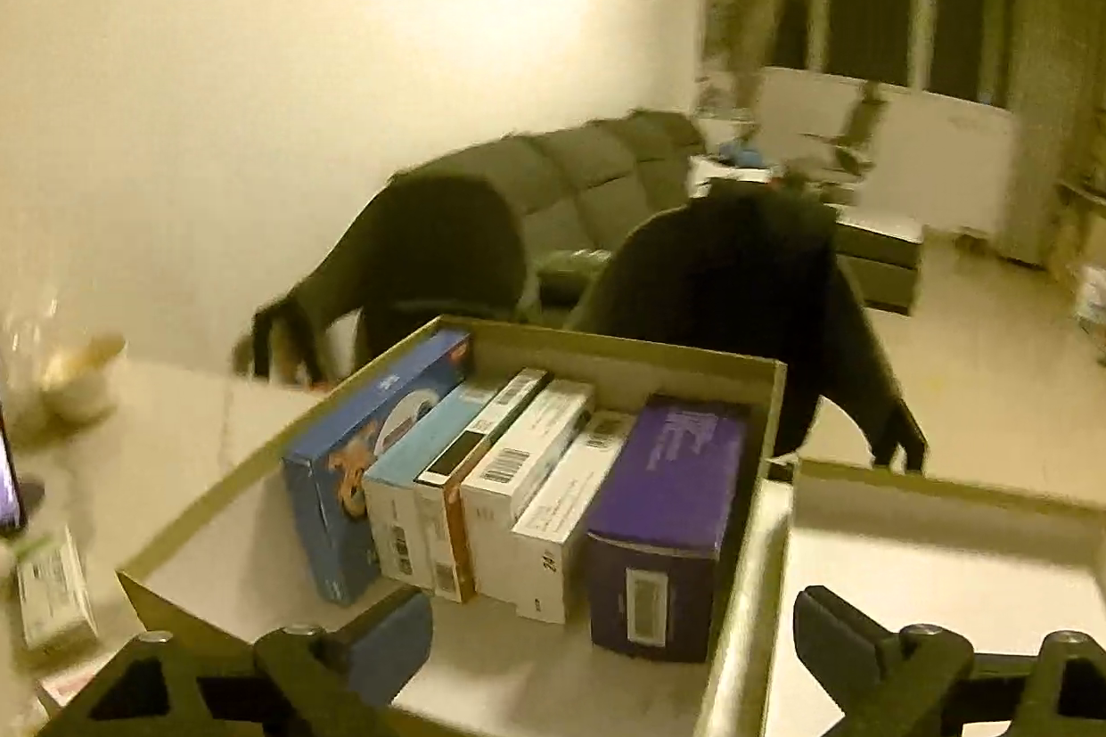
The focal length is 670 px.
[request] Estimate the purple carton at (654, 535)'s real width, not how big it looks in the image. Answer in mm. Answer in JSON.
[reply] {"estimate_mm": 66}
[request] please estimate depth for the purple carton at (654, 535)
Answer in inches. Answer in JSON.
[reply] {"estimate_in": 12.1}
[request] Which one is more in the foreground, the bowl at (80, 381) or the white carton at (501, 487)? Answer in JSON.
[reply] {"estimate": "white carton"}
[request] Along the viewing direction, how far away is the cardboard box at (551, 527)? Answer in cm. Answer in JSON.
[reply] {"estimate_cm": 34.2}
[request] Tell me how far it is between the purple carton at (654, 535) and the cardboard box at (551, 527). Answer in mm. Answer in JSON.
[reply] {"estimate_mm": 61}
